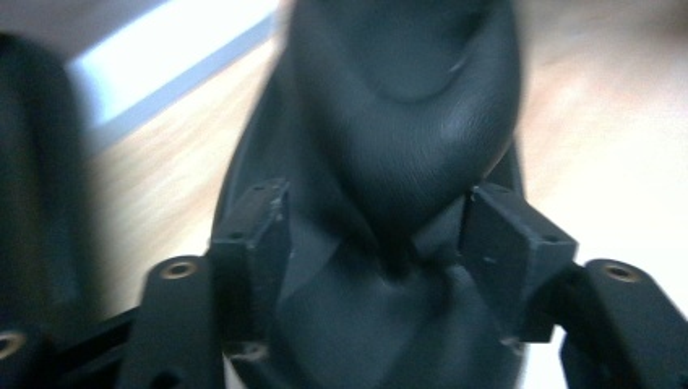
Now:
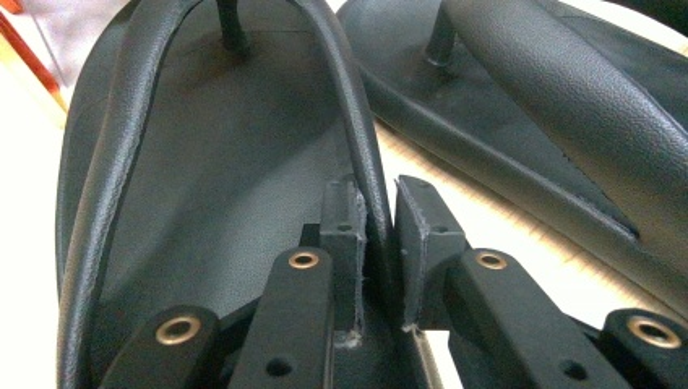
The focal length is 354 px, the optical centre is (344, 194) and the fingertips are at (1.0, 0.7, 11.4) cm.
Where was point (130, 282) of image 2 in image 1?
out of view
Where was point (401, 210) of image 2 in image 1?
[34, 337]
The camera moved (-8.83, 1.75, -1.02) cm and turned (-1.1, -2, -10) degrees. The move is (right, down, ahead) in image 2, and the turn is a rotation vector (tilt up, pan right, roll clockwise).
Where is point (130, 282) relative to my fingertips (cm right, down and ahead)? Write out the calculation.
In image 1: out of view, so can't triangulate
Depth by eye ≈ 10.4 cm
Right of the camera = (x - centre x) · depth / focal length = (130 - 344) · 10.4 / 354 = -6.3 cm
Down from the camera = (y - centre y) · depth / focal length = (282 - 194) · 10.4 / 354 = 2.6 cm
Offset = (right, down, depth) - fingertips = (-6.3, 2.6, 10.4) - (1.0, 0.7, 11.4) = (-7.3, 1.9, -1.0) cm
Would closing now pinch that exact spot? no
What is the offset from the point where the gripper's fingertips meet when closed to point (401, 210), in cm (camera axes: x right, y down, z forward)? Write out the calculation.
In image 1: (34, 337)
Lens distortion: small
Corrected for the turn = (34, 337) rotated by (1.1, 2, 10) degrees = (38, 272)
Shift in x = 38 - 401 = -363 px
Pixels from centre = 38 - 344 = -306 px
Depth = (focal length · move right - pixels from centre · move ahead) / shift = (354 · (-8.83) - (-306) · (-1.02)) / (-363) = (-3125.82 - 312.12) / (-363) = -3437.94 / (-363) = 9.5 cm
Right of the camera = (x - centre x) · depth / focal length = (401 - 344) · 9.5 / 354 = 1.5 cm
Down from the camera = (y - centre y) · depth / focal length = (210 - 194) · 9.5 / 354 = 0.4 cm
Offset = (right, down, depth) - fingertips = (1.5, 0.4, 9.5) - (1.0, 0.7, 11.4) = (0.5, -0.3, -1.9) cm
Would closing now pinch that exact spot? yes
